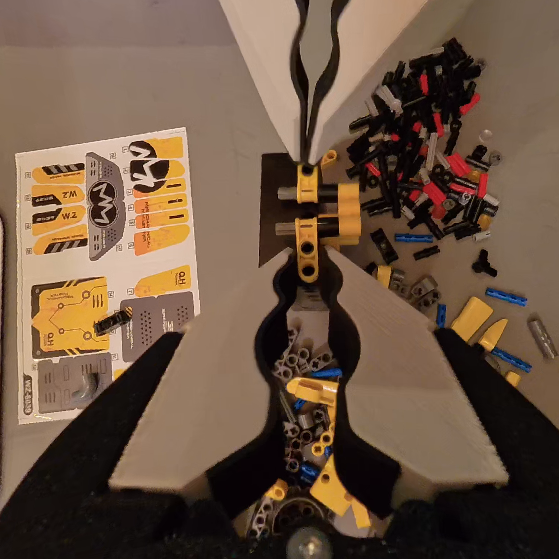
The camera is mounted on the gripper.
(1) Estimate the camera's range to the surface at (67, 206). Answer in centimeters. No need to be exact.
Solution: The camera is separated from the surface at (67, 206) by 30 cm.
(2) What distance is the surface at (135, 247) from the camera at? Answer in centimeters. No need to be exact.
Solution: Relative to the camera, the surface at (135, 247) sits at a depth of 29 cm.
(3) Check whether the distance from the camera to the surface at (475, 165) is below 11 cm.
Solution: no
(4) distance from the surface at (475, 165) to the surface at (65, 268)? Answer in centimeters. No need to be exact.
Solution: The distance from the surface at (475, 165) to the surface at (65, 268) is 29 cm.
